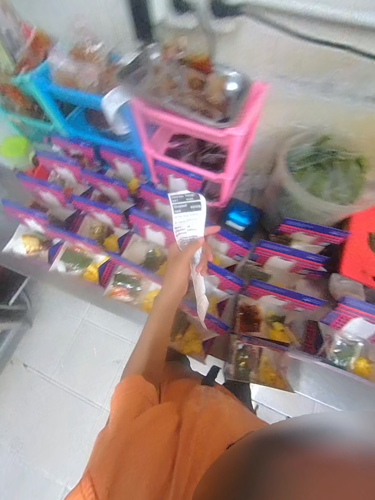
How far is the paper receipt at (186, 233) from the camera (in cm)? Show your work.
Endpoints: (185, 190), (206, 327)
Physical size ≈ 25.6 cm
Apparent size = √((206 - 185)² + (327 - 190)²) = 139 px
Focal length ≈ 190 px
Depth = focal length × physical size / apparent size = 190 × 25.6 / 139 = 35.0 cm
